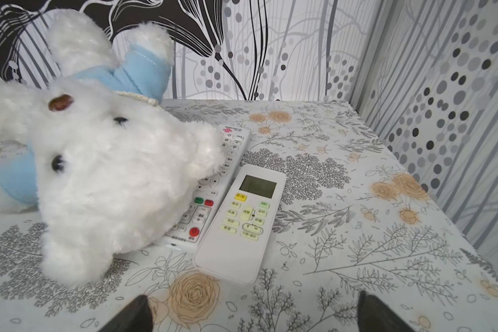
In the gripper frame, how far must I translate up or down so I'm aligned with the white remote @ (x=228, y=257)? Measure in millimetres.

down: 48 millimetres

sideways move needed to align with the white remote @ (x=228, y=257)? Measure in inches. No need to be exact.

1 inch left

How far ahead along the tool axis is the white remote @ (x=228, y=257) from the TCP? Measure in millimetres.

~76 millimetres

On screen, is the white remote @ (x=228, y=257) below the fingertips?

no

